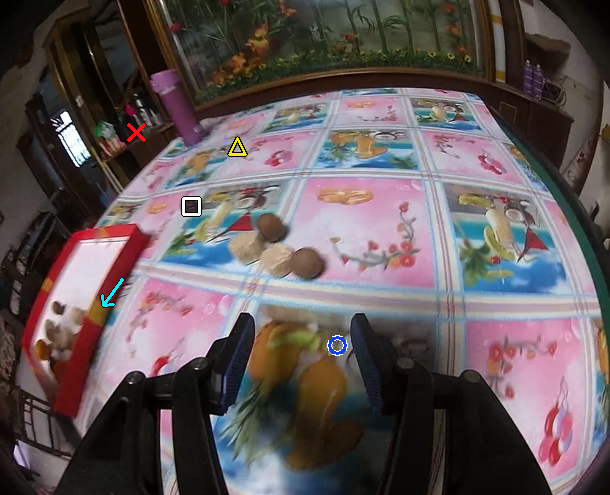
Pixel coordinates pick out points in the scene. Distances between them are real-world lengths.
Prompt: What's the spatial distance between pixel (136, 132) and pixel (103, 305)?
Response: 70.0 inches

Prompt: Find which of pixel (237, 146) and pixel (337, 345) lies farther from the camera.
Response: pixel (237, 146)

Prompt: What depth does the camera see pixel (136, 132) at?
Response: 49.2 inches

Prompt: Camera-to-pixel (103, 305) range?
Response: 7.4 inches

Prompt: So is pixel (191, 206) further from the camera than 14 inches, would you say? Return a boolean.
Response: false

